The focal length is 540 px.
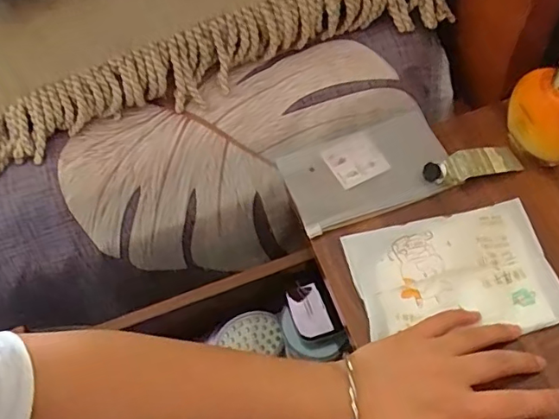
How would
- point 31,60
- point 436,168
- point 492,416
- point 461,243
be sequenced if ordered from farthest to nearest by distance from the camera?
point 31,60, point 436,168, point 461,243, point 492,416

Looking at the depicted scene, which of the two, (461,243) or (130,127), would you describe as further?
(130,127)

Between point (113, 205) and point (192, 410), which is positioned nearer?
point (192, 410)

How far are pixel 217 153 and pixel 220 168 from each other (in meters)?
0.015

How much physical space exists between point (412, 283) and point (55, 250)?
0.334m

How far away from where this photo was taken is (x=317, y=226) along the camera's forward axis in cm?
45.6

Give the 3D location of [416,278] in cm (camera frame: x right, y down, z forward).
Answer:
(10.6, 5.3, 41.1)

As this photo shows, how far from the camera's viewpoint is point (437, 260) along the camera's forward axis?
1.352ft

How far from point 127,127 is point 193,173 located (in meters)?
0.079

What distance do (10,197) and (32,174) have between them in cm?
2.8

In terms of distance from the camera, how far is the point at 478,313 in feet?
1.308

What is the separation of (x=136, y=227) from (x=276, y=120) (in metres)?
0.170

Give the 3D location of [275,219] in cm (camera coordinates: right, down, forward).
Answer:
(-0.4, 1.1, 57.1)

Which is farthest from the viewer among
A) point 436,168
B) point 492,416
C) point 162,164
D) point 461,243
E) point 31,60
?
point 31,60

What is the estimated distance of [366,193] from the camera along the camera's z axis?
0.474m

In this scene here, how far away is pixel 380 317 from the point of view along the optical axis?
1.344ft

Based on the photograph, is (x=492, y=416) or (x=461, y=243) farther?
(x=461, y=243)

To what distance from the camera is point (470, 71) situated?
22.59 inches

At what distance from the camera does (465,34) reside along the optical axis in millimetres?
562

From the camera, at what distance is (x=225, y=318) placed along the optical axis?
0.548 metres

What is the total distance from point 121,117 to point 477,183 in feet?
1.109

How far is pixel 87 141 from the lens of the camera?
526 mm

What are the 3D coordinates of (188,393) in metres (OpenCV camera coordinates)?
(-0.056, 0.113, 0.338)
